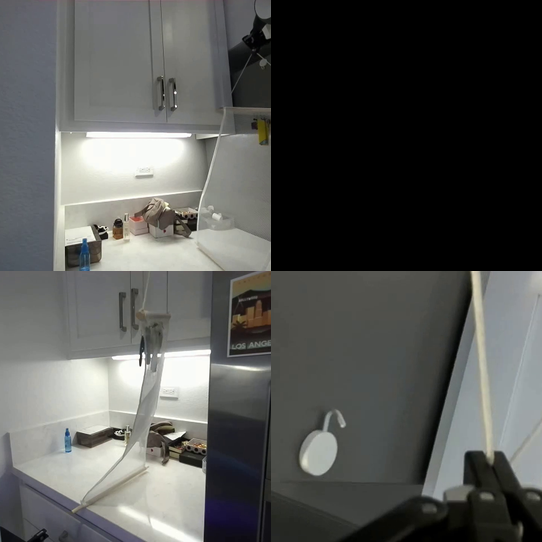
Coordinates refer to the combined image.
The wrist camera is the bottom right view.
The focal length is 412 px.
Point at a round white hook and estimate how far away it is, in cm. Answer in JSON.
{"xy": [318, 453], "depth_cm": 30.4}
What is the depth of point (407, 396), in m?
0.41
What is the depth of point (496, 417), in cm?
41.9
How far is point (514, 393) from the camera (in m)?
0.41
